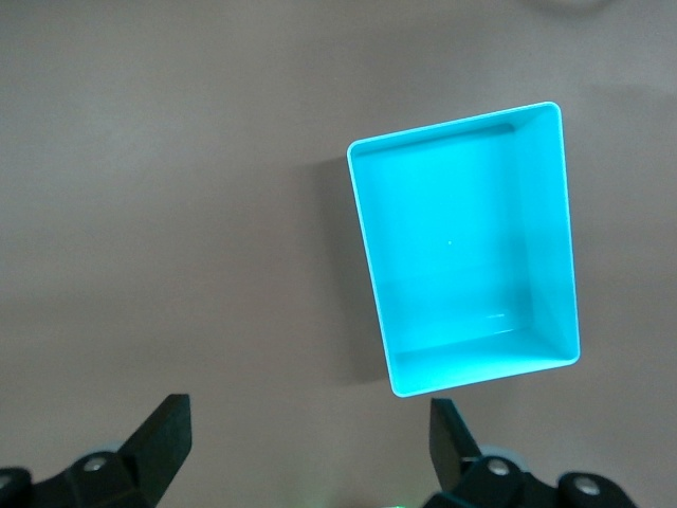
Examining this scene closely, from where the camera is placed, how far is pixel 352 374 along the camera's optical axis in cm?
61.7

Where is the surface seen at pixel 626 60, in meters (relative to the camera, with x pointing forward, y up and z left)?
(0.535, 0.257, -0.377)

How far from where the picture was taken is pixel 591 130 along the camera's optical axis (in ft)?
1.812

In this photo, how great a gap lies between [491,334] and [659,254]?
268mm

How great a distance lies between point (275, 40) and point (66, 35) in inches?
10.45

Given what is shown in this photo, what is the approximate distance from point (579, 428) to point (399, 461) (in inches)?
11.43

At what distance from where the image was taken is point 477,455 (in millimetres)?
114

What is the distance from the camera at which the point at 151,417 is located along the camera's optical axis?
0.428ft

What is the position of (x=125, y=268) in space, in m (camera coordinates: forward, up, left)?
(0.577, -0.018, 0.305)

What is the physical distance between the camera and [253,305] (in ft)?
1.942

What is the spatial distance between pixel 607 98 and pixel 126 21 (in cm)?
63.7

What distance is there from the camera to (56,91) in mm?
528

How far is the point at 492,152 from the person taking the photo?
0.556 meters

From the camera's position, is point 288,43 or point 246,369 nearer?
point 288,43

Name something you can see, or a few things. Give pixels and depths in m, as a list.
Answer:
- bin [467,254]: 0.585 m

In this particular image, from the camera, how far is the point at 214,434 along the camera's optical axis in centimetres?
63.2

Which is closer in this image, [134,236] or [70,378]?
[134,236]

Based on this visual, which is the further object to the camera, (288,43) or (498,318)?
(498,318)
